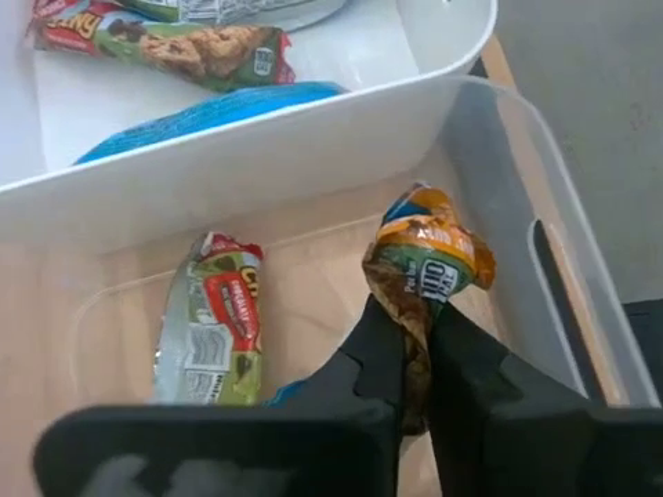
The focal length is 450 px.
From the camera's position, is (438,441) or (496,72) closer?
(438,441)

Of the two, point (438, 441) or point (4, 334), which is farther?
point (4, 334)

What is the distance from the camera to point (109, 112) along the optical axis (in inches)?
8.54

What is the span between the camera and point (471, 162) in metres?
0.165

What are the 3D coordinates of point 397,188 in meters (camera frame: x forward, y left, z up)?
(0.192, -0.029, 0.026)

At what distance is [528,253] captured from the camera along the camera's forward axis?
0.139m

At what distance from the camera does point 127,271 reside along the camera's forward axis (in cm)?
20.1

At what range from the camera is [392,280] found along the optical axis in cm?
9.1

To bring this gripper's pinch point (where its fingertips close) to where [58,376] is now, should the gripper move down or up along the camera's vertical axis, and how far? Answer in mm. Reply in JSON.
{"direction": "down", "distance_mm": 36}

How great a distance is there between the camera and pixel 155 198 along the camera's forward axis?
155mm

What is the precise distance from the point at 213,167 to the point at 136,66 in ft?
0.363

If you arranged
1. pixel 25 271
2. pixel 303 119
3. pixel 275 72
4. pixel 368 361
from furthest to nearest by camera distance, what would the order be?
pixel 25 271
pixel 275 72
pixel 303 119
pixel 368 361

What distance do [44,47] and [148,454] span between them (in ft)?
0.798

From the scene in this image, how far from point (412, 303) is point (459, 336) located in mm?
12

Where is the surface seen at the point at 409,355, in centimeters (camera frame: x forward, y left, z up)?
(8.4, -1.5, -2.0)

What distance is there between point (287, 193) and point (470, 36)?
0.090 metres

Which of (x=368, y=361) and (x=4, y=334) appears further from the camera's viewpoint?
(x=4, y=334)

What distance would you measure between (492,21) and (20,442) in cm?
23.4

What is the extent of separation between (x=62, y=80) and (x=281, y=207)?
0.423 ft

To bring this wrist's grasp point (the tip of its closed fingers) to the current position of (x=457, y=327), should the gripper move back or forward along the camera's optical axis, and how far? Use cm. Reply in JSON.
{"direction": "back", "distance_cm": 2.4}

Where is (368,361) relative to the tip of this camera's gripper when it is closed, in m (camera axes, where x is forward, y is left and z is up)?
(-0.037, 0.013, 0.000)

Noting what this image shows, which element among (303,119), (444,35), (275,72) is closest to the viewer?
(303,119)

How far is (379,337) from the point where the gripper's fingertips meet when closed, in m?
0.030

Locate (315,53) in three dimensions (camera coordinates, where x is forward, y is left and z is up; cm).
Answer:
(20.8, 0.7, 9.2)

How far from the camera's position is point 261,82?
0.184m

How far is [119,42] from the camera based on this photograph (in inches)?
7.58

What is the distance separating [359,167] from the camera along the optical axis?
17.2 cm
